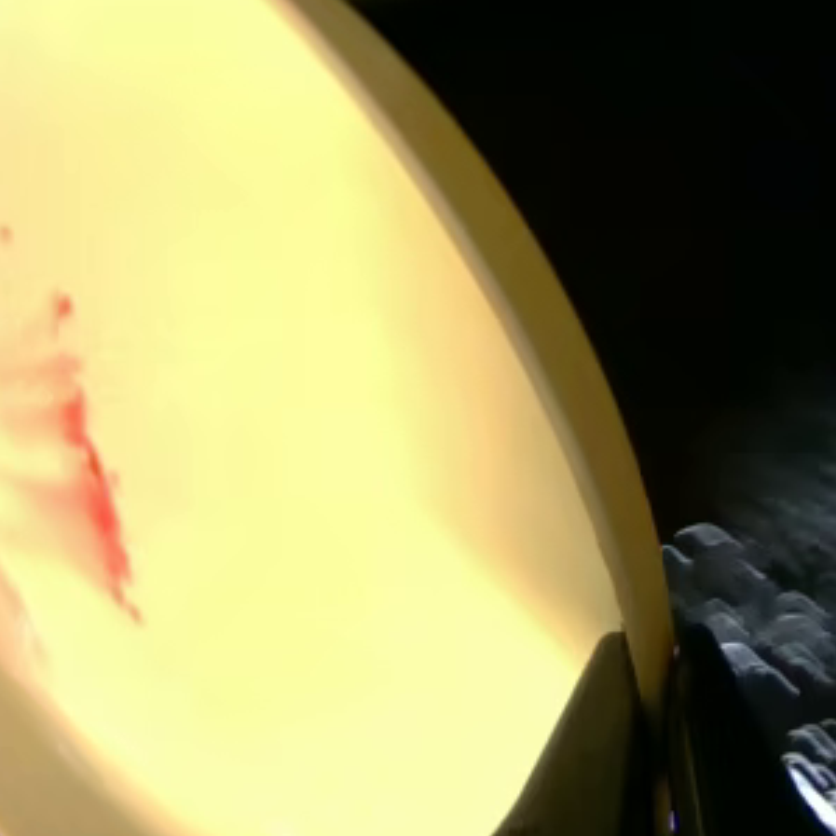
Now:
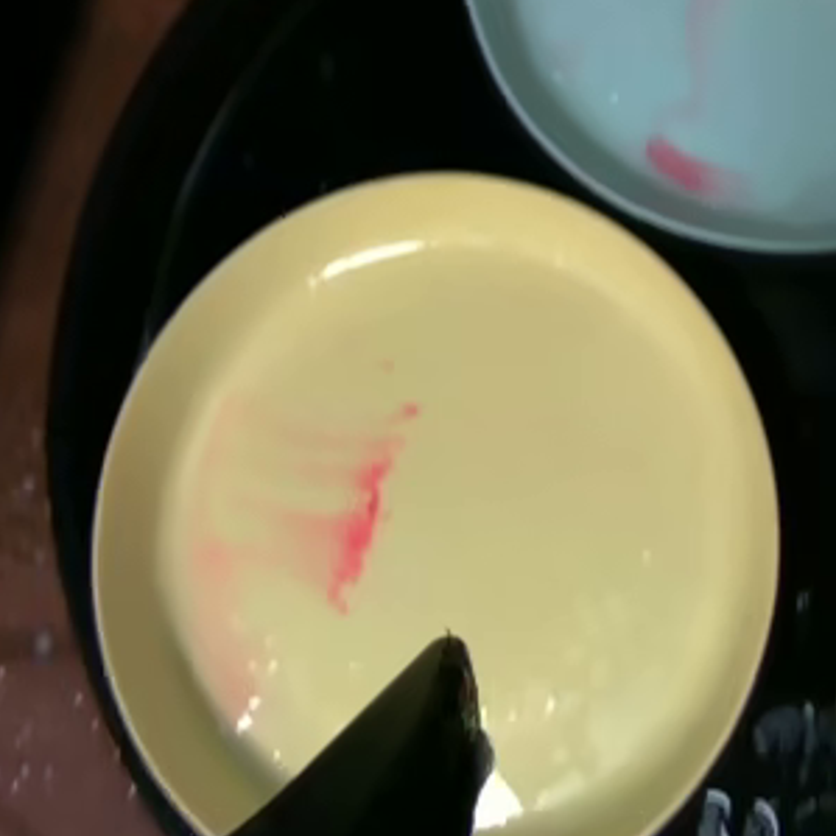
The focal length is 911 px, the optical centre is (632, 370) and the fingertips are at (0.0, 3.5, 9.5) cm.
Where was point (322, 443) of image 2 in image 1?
[5, 377]
